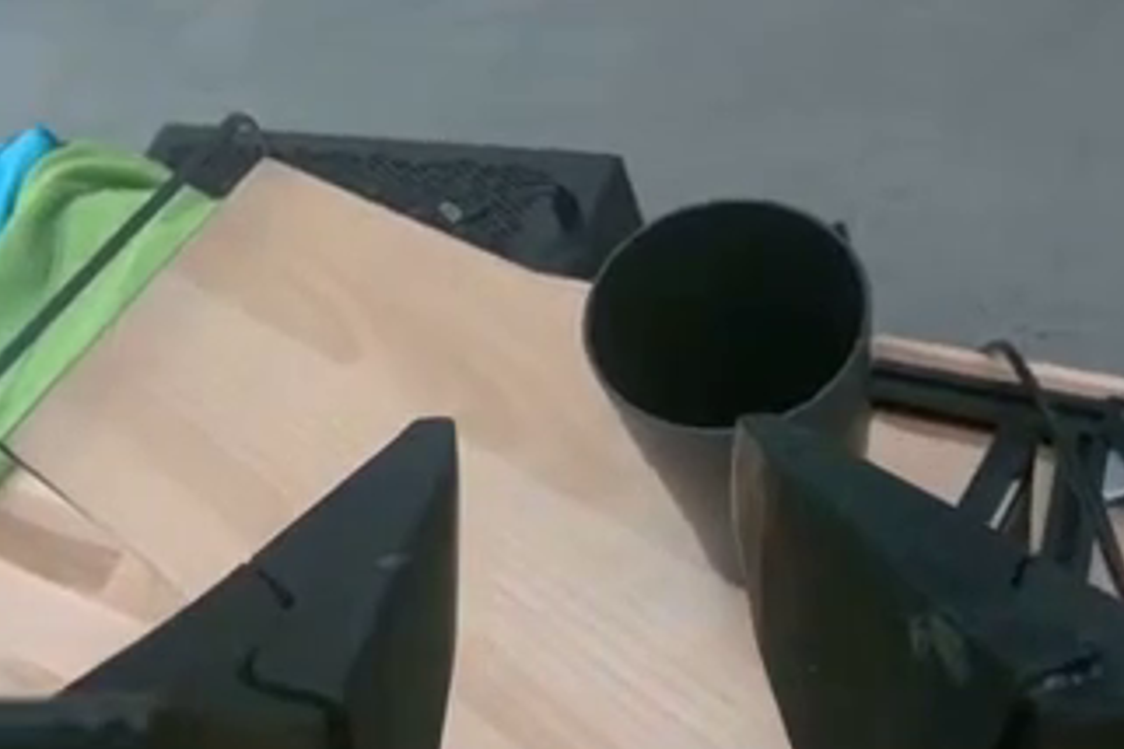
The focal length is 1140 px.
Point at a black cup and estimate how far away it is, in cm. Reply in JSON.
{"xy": [730, 306], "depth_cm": 35.3}
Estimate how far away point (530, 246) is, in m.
1.08
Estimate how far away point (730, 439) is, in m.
0.29
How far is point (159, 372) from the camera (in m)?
0.54
